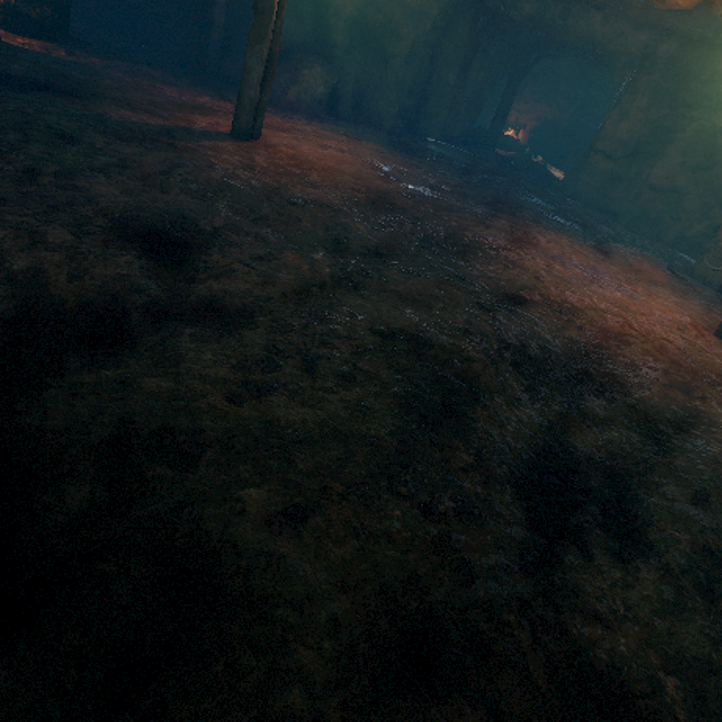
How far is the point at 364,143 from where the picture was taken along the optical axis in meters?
11.7

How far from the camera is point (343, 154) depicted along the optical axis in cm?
971

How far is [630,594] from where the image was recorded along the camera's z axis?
9.29 feet

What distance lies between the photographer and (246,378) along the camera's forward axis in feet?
11.1

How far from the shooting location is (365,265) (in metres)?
5.62

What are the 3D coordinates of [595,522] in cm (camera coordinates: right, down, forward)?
(158, 107, 331)

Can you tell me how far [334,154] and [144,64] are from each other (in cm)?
513

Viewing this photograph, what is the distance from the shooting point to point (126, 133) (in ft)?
21.7

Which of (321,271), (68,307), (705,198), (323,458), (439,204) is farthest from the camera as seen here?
(705,198)

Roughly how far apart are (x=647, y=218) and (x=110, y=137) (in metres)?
14.6

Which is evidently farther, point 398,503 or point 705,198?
point 705,198

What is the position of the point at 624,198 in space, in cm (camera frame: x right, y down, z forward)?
(821, -508, 1443)

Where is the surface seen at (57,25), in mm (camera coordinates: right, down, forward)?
(-6100, -6809, 10203)

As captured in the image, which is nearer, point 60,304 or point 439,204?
point 60,304

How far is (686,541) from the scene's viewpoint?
10.7 feet

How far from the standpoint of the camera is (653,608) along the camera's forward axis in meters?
2.78

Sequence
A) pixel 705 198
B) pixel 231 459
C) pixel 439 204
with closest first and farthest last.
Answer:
pixel 231 459, pixel 439 204, pixel 705 198

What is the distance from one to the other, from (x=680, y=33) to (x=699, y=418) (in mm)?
12656

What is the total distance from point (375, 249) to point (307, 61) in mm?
9632

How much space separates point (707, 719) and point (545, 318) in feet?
14.1

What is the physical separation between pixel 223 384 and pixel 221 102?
9506 mm

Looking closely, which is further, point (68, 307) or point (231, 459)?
point (68, 307)

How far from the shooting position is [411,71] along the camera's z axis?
53.2ft
